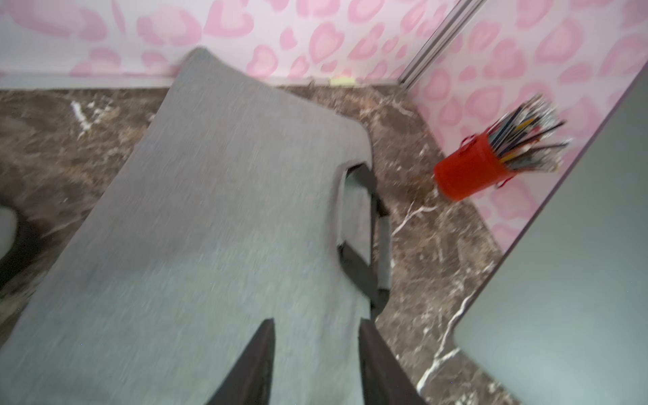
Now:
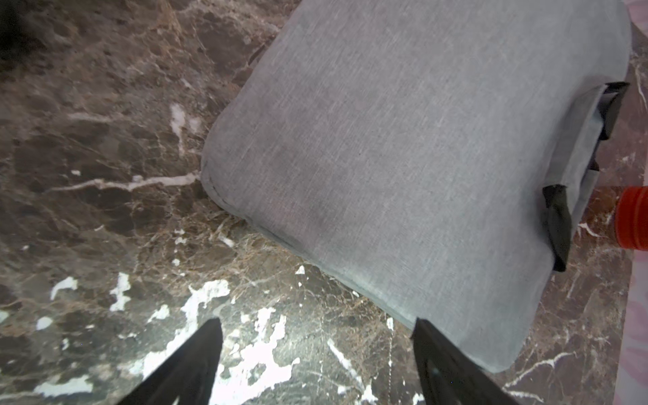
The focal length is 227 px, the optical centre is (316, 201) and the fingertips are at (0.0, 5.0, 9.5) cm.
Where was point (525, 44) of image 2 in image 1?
[277, 172]
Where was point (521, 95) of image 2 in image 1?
[288, 201]
